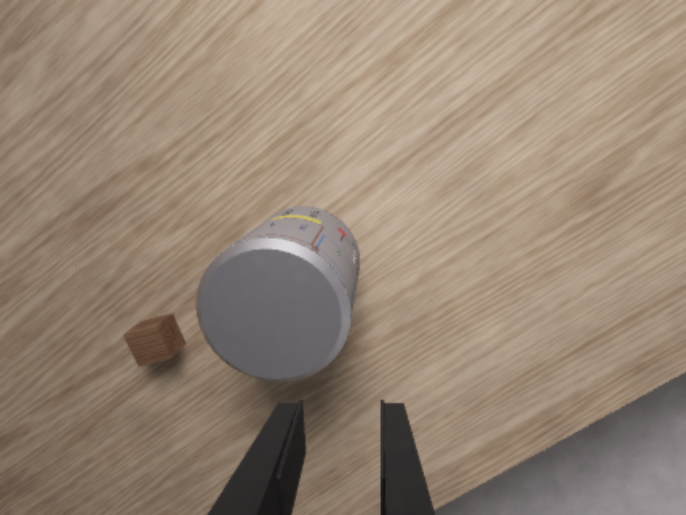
**Question:** Depth of the block located at (155,339) from the viewer? Roughly is fine.
**Answer:** 0.32 m

**Question:** How distant is the block located at (155,339) from the can located at (282,296)? Roughly is fine.
**Answer:** 0.15 m

**Question:** Looking at this photo, is the can located at (282,296) or pixel (37,490) farther from where the picture was taken?
**Answer:** Pixel (37,490)

